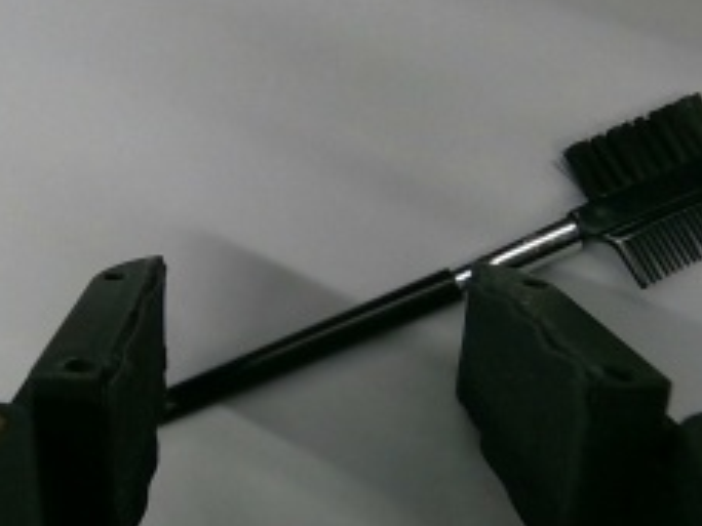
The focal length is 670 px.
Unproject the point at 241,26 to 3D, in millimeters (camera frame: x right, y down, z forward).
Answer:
(-21, -45, 125)

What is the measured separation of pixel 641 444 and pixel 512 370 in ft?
0.051

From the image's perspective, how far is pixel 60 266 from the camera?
12.2 cm

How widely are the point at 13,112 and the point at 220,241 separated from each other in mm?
53

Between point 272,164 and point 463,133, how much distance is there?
33 mm

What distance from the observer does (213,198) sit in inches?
4.75

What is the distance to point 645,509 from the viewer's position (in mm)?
73

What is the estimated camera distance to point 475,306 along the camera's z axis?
0.293 ft

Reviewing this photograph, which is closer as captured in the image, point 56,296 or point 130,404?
point 130,404

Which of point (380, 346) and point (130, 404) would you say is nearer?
point (130, 404)

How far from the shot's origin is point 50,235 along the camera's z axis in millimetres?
123

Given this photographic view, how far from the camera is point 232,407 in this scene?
114 mm

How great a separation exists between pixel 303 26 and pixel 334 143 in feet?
0.078

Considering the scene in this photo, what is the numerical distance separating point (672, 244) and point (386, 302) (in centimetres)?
4.4

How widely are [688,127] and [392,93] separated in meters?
0.047

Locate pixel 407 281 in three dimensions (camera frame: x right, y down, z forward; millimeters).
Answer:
(9, 3, 115)

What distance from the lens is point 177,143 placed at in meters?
0.123

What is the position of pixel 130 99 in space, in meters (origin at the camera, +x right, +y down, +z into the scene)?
(-0.043, -0.032, 0.125)

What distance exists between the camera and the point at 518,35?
120 millimetres

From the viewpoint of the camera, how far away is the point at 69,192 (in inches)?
4.87

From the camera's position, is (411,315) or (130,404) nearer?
(130,404)
